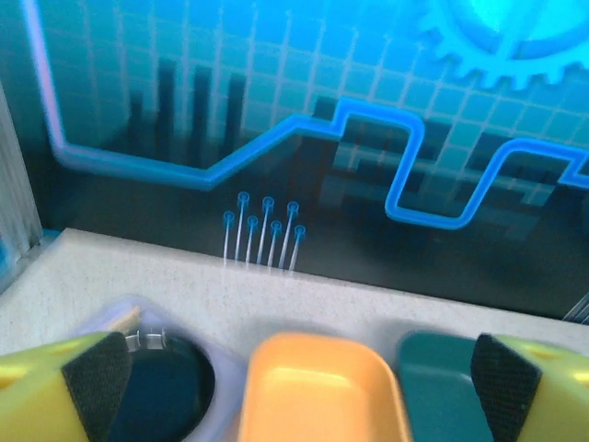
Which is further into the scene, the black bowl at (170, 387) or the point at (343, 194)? the point at (343, 194)
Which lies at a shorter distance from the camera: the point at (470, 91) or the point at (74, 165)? the point at (470, 91)
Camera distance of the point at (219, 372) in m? 0.433 m
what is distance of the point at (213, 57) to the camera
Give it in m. 0.421 m
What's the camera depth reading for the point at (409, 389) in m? 0.461 m
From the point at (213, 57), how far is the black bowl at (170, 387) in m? 0.382 m
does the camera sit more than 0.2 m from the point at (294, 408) yes
